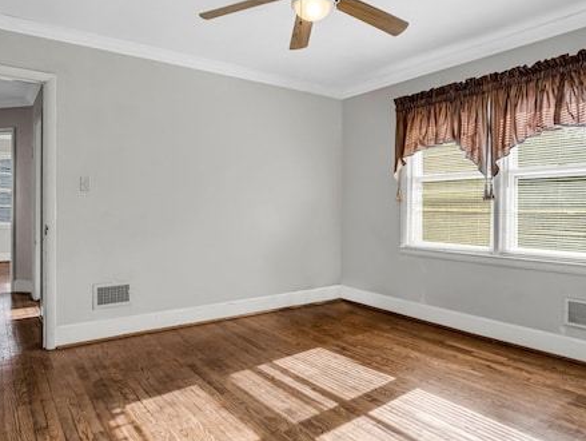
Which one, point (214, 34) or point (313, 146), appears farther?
point (313, 146)

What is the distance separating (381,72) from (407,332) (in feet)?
8.96

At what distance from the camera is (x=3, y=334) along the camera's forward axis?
4103 mm

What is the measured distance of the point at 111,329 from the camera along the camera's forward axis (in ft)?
12.9

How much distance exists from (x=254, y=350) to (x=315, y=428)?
4.36 ft

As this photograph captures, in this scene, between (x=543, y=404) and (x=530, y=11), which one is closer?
(x=543, y=404)

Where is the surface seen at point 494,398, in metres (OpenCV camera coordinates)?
(1.24, 1.09, 2.64)

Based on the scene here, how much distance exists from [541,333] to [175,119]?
3.71 metres

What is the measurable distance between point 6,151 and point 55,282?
6922 millimetres

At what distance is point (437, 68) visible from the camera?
416 centimetres

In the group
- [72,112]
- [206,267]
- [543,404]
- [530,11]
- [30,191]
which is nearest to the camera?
[543,404]

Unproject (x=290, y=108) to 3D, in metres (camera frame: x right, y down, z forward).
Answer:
(-0.03, -1.29, 4.97)

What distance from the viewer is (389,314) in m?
4.68

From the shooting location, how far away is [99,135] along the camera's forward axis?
150 inches

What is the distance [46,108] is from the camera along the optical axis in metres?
3.61

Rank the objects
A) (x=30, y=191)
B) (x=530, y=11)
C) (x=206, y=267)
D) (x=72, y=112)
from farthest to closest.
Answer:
(x=30, y=191)
(x=206, y=267)
(x=72, y=112)
(x=530, y=11)

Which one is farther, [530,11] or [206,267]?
[206,267]

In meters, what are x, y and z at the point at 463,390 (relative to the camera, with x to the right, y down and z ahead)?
(1.10, 1.09, 2.77)

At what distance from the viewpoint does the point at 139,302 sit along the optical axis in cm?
406

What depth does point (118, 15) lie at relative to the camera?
335cm

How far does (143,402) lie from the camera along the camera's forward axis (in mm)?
2687

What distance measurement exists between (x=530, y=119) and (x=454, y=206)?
3.59 feet

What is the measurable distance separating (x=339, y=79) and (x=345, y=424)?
3.76m
